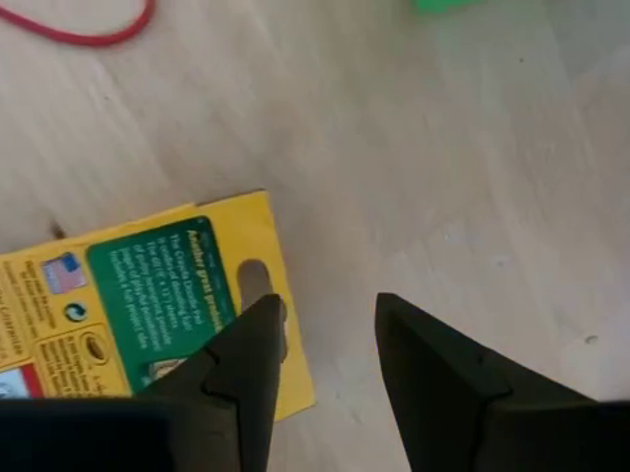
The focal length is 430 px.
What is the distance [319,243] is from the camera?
0.464ft

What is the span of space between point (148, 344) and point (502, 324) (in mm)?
130

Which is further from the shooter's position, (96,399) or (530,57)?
(530,57)

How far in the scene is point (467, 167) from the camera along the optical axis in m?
0.15

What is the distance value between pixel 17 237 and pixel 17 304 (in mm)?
19

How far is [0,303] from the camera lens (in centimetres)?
10.6

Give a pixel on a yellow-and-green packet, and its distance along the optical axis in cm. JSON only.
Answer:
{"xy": [88, 323], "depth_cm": 11.4}

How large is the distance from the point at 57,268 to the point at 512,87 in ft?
0.53

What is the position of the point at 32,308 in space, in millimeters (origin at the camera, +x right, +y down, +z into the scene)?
(-77, 20, 109)

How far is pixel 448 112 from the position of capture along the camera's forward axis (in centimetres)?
15.0

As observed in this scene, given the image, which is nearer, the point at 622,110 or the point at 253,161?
the point at 253,161

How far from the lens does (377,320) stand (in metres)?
0.11

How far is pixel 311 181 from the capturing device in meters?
0.14

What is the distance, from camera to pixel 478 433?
0.199 ft

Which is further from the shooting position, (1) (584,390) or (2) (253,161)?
(1) (584,390)

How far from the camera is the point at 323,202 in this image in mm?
140

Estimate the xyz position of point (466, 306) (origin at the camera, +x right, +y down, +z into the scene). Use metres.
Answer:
(0.056, 0.026, 0.162)

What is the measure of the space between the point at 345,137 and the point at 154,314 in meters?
0.08
